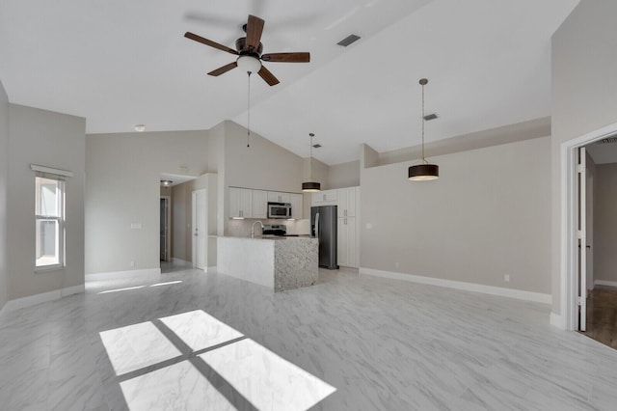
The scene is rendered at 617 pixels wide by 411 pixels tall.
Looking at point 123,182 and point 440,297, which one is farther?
point 123,182

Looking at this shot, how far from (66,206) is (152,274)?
2.49 metres

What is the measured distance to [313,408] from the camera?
201 cm

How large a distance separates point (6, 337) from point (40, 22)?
324 centimetres

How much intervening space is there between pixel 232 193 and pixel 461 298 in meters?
5.41

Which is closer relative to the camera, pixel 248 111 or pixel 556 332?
pixel 556 332

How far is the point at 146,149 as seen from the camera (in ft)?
22.6

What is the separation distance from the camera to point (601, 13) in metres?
2.99

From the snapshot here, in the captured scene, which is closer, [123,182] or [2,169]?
[2,169]

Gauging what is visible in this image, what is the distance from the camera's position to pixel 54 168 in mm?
4719

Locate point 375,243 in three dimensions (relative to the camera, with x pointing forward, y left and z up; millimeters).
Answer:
(7188, -1602, -911)

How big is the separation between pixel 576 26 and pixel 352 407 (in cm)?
450

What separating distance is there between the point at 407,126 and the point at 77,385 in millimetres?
6348

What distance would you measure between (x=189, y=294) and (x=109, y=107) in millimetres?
3370

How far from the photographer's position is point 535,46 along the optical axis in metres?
3.98

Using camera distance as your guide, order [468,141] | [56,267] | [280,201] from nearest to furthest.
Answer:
[56,267] < [468,141] < [280,201]

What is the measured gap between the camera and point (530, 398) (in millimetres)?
2139

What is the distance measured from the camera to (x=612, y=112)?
2814 mm

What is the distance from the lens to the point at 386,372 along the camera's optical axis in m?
2.50

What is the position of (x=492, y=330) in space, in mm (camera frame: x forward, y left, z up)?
(3516, -2148, -1460)

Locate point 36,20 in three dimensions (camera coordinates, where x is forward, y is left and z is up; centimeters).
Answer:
(276, 250, 169)

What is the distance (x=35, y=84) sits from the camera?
3.86m

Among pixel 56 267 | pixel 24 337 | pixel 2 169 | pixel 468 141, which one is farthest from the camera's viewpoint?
pixel 468 141
